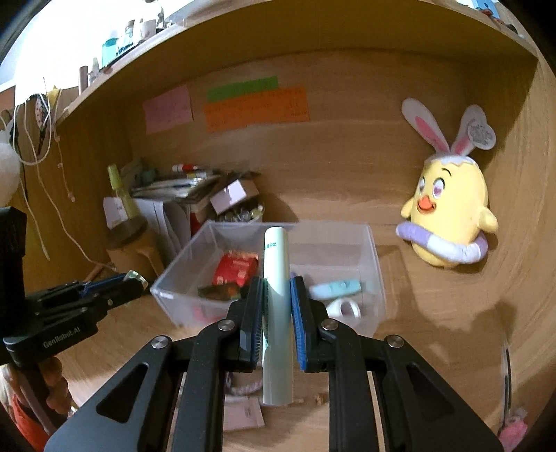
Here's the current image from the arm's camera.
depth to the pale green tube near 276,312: 10.7 centimetres
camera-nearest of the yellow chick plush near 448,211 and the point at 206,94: the yellow chick plush near 448,211
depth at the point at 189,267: 29.3 centimetres
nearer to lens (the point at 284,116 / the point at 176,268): the point at 176,268
